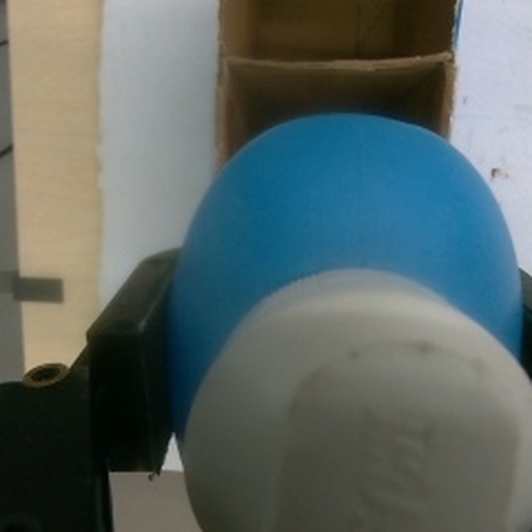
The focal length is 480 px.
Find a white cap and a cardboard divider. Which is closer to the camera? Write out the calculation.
White cap: pixel (360, 426), depth ≈ 5.3 cm
Cardboard divider: pixel (333, 69), depth ≈ 20.5 cm
Depths: 5.3 < 20.5
Closer: white cap
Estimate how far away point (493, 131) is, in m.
0.356
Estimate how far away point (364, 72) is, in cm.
20.6
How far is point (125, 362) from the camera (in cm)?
7.7
